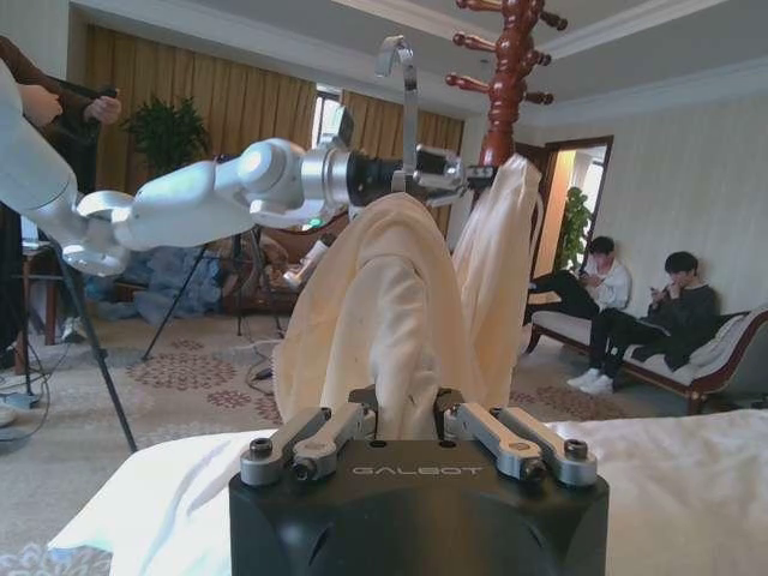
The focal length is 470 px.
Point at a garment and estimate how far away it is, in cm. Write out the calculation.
Location: (577, 303)
Endpoints: (557, 272), (561, 312)
Size in pixels = √((561 - 557)² + (312 - 272)²) = 40 px
True size ≈ 37.4 cm
Distance = focal length × true size / size in pixels = 470 × 37.4 / 40 = 439.4 cm
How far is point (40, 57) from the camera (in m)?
3.548
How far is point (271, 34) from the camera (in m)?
4.175
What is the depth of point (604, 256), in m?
4.246
